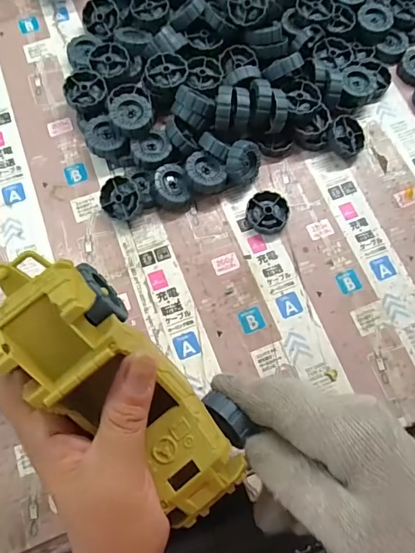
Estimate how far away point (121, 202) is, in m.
0.38
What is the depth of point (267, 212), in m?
0.39
